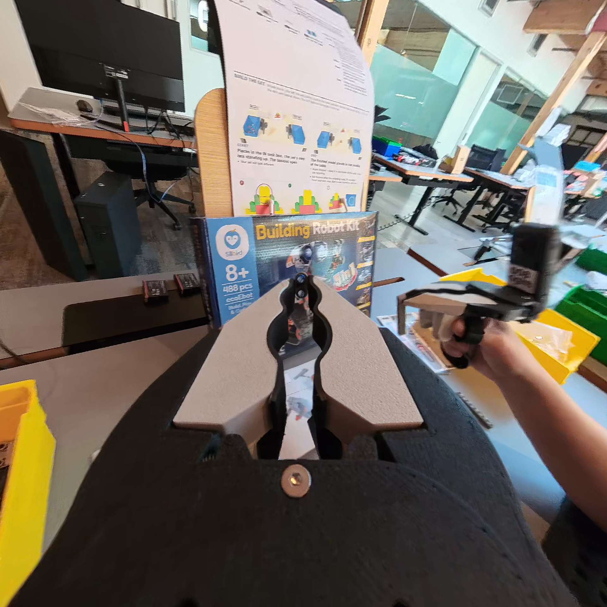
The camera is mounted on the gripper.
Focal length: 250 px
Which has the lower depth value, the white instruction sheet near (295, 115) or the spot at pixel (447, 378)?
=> Comparing the white instruction sheet near (295, 115) with the spot at pixel (447, 378), the nearer to the camera is the white instruction sheet near (295, 115).
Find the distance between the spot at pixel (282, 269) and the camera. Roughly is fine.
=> Looking through the camera, the spot at pixel (282, 269) is about 38 centimetres away.
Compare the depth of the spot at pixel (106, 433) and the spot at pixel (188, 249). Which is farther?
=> As for the spot at pixel (106, 433) and the spot at pixel (188, 249), the farther away is the spot at pixel (188, 249).
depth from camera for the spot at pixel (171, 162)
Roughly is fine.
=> From the viewpoint of this photo, the spot at pixel (171, 162) is 136 centimetres away.
